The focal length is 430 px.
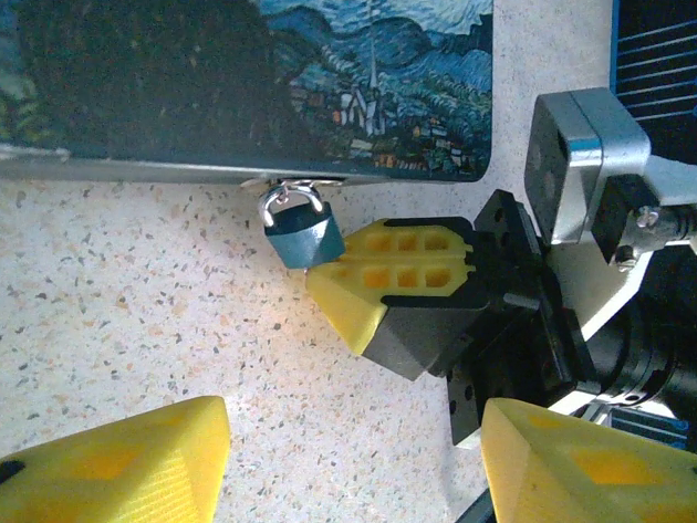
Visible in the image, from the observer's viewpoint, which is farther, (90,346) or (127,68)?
(90,346)

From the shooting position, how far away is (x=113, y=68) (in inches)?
2.96

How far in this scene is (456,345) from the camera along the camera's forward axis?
0.178 metres

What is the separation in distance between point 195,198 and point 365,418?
15.4 centimetres

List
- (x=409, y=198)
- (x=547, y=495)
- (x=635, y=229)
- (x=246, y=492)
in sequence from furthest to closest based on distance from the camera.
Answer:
1. (x=409, y=198)
2. (x=246, y=492)
3. (x=635, y=229)
4. (x=547, y=495)

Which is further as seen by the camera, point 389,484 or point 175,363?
point 389,484

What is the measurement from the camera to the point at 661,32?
0.564 meters

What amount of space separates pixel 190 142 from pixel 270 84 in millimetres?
25

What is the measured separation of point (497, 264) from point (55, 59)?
152 mm

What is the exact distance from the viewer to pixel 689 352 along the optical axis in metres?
0.184

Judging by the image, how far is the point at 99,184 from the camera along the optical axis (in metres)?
0.139

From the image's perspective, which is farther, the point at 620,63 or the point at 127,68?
the point at 620,63

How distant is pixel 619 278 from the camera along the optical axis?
14.3 cm

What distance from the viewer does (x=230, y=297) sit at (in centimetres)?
17.6

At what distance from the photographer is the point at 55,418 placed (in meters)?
0.134

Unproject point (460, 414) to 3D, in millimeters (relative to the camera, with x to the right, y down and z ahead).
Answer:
(49, 66, 187)

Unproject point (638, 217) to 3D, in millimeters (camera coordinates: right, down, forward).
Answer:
(82, -13, 121)

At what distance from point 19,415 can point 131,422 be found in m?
0.080

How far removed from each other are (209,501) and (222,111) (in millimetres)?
79

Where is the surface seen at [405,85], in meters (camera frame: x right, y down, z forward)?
(0.017, -0.053, 0.129)

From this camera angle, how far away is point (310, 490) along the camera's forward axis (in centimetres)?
21.5

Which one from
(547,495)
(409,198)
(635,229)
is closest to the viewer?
(547,495)

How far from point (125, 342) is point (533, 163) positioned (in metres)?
0.160
